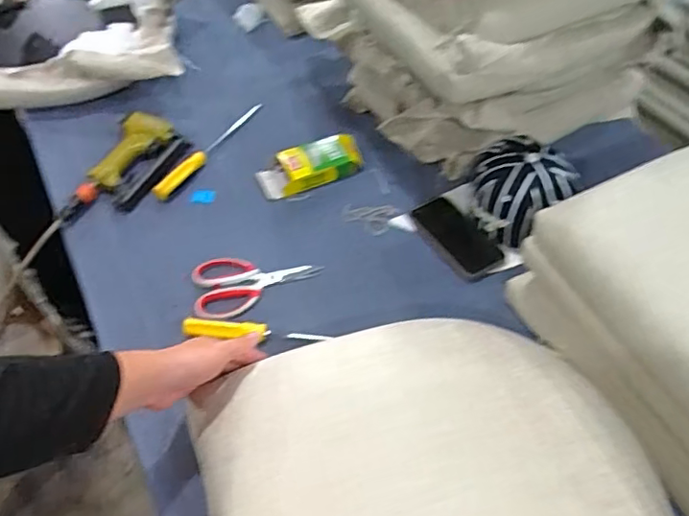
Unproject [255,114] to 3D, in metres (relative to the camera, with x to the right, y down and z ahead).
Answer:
(-0.173, -0.280, 1.097)

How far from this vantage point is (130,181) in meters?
0.967

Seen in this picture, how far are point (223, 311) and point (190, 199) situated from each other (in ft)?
0.808

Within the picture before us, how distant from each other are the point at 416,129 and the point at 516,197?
7.64 inches

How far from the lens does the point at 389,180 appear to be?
95.6 centimetres

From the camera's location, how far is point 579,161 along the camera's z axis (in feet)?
3.219

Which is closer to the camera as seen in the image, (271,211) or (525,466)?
(525,466)

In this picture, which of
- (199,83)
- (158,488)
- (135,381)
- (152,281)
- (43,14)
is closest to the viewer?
(135,381)

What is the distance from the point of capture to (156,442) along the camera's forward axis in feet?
2.226

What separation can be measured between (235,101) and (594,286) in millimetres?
777

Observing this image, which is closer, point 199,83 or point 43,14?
point 199,83

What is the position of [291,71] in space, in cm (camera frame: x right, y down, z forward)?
(-11.3, -39.7, 119.7)

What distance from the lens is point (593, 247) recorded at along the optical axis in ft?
2.018

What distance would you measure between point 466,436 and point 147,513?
43.84 inches

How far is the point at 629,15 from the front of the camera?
0.781 metres

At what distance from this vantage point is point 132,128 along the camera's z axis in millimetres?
1037

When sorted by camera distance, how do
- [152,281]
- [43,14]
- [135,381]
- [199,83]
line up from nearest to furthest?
[135,381]
[152,281]
[199,83]
[43,14]

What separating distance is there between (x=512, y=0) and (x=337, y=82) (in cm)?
51.3

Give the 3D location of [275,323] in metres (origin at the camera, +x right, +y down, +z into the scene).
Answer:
(-0.098, 0.093, 0.800)

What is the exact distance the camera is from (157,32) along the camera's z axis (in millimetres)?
1171

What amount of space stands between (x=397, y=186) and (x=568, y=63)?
1.046ft

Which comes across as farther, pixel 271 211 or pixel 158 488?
pixel 271 211

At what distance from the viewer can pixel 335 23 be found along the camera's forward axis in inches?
41.07
